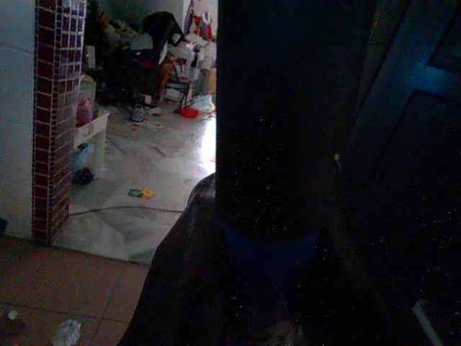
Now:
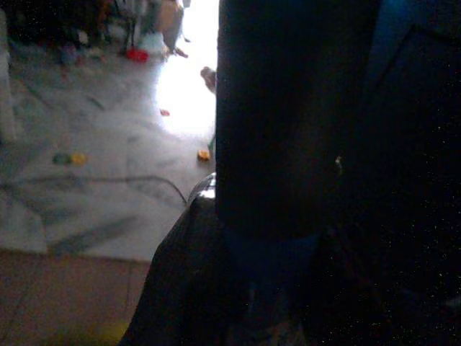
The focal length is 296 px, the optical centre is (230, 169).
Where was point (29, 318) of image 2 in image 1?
[118, 307]
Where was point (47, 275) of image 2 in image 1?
[129, 278]
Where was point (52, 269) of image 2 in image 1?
[132, 273]
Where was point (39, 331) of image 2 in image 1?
[126, 317]
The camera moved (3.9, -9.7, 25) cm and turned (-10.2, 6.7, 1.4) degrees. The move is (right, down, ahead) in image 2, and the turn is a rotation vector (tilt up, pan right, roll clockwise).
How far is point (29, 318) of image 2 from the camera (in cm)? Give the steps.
In image 1: (118, 307)
Lens distortion: small
Corrected for the turn = (118, 307) rotated by (10.2, -6.7, -1.4) degrees = (88, 255)
Disparity in y = 255 - 318 = -63 px
Pixels from centre = 255 - 169 = 86 px
Depth = (focal length · move down - pixels from centre · move ahead) / disparity = (296 · (-9.7) - 86 · 25) / (-63) = (-2871.2 - 2150) / (-63) = -5021.2 / (-63) = 79.7 cm
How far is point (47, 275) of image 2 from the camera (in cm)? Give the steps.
In image 1: (129, 278)
Lens distortion: small
Corrected for the turn = (129, 278) rotated by (10.2, -6.7, -1.4) degrees = (97, 228)
Disparity in x = 97 - 47 = 50 px
Pixels from centre = 97 - 230 = -133 px
Depth = (focal length · move right - pixels from centre · move ahead) / disparity = (296 · 3.9 - (-133) · 25) / 50 = (1154.4 - (-3325)) / 50 = 4479.4 / 50 = 89.6 cm
